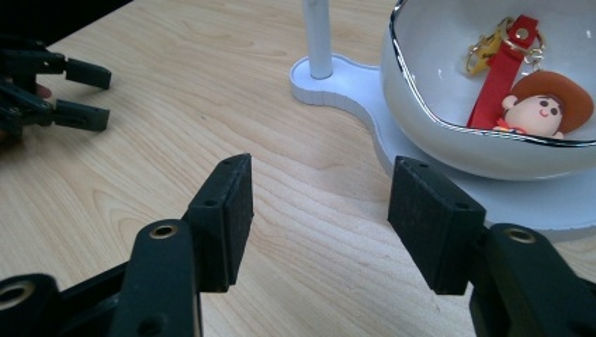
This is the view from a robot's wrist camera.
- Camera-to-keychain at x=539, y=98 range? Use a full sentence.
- The z-distance from the camera to the keychain at x=539, y=98 is 16.5 cm.
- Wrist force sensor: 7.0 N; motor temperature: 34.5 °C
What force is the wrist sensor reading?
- 7.0 N
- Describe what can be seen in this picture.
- An open black gripper is above a light wood-grain surface, with a white stand and a silver-rimmed bowl containing a keychain on the right and another black gripper at the left.
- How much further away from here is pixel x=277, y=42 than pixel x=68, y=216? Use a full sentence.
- In this image, pixel x=277, y=42 is behind pixel x=68, y=216 by roughly 10.6 cm.
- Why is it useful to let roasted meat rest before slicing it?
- Resting helps the meat hold on to more of its juices when it is cut.
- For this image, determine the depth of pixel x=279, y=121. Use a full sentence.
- Seen from the camera, pixel x=279, y=121 lies at a depth of 26.2 cm.
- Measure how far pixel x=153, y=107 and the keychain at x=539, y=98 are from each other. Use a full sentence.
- The distance of pixel x=153, y=107 from the keychain at x=539, y=98 is about 30.9 cm.
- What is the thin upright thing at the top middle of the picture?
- A white post on a stand
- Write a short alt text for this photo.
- Black gripper jaws reach over a wooden table beside a pale bowl holding a small cowboy figure on a red strap.
